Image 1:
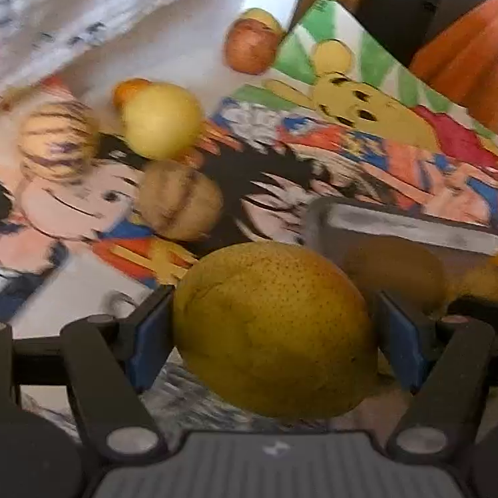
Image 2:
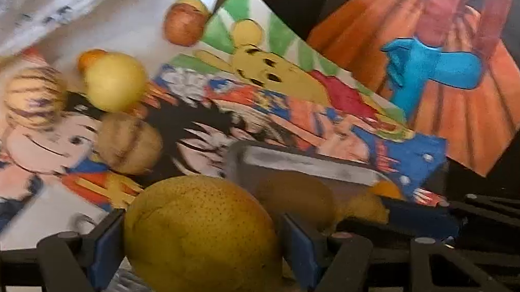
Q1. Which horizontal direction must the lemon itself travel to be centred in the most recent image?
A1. Right

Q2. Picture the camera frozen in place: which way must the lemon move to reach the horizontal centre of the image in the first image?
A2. Right

